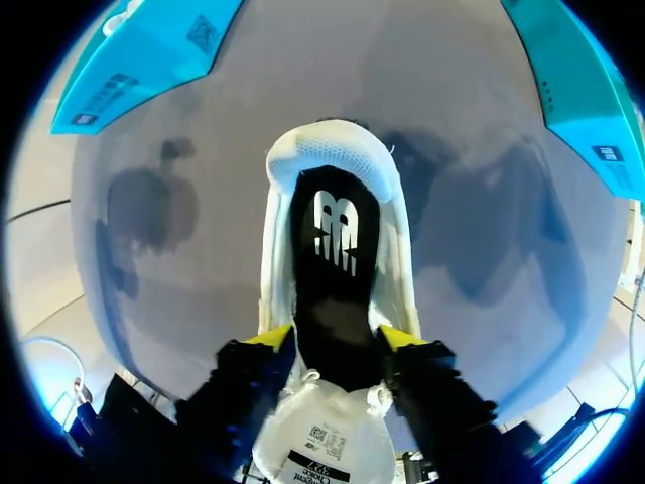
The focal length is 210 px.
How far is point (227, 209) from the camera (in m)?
0.18
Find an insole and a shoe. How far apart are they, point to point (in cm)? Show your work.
Insole: at (335, 211), depth: about 13.6 cm
Shoe: at (337, 259), depth: about 14.6 cm
Difference across the image: about 3.2 cm
Depth difference = 14.6 - 13.6 = 1.0 cm
Total distance = sqrt(difference across the image^2 + depth difference^2) = sqrt(3.2^2 + 1.0^2) = 3.4 cm
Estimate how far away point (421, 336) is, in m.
0.21
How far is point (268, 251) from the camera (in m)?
0.11
